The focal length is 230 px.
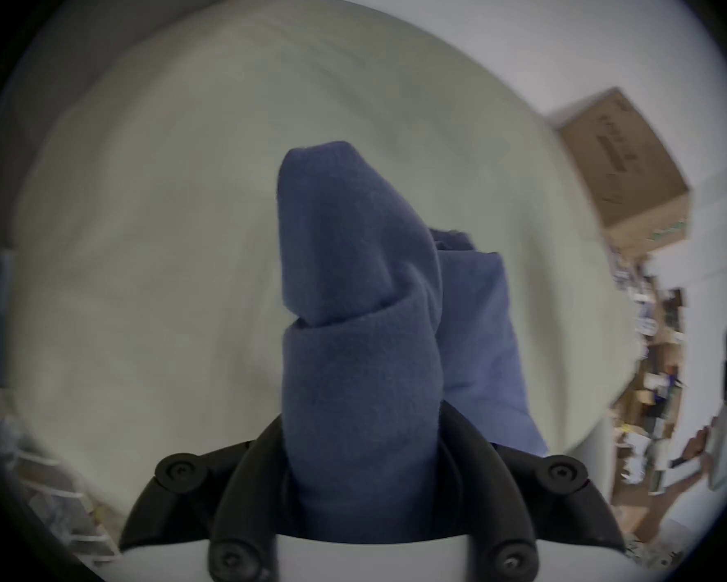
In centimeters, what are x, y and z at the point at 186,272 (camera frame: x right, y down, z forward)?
(-11.9, -1.1, 12.7)

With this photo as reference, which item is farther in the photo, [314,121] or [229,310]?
[314,121]

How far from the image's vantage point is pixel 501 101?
42.8 cm

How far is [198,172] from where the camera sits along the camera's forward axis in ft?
0.456

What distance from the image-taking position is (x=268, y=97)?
0.173 m

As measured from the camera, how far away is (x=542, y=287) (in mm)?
258

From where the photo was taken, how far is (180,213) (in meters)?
0.131

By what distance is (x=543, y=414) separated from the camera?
0.712 ft

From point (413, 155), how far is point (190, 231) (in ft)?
0.731

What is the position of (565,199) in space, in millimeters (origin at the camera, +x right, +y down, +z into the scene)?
(500, -223, 402)

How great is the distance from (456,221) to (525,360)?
0.176 metres

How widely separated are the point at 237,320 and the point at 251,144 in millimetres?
146

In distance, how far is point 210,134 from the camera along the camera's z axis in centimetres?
14.6

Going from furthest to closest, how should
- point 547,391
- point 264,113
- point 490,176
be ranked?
point 490,176
point 547,391
point 264,113

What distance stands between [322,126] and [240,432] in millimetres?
262

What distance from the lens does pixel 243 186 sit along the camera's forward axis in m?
0.151

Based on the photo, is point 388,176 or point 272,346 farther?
point 388,176

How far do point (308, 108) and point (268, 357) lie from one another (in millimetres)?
234

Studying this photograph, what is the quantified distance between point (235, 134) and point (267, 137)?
30mm

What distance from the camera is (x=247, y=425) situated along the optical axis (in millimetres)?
122

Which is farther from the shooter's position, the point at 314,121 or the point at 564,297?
the point at 564,297

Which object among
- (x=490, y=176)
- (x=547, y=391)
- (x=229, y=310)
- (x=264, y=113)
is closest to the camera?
(x=229, y=310)

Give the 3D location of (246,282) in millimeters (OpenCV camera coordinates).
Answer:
(-77, -5, 141)
